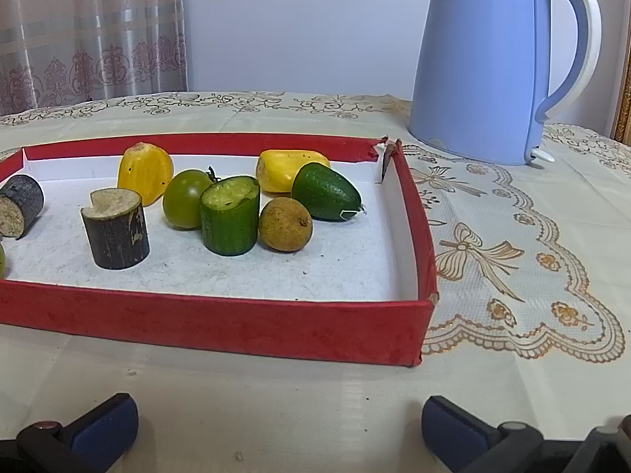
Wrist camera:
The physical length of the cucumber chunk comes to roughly 44 millimeters.
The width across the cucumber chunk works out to 30 millimeters.
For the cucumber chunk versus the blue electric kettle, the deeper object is the blue electric kettle.
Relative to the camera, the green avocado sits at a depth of 244 millimeters.
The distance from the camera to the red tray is 162 millimeters.
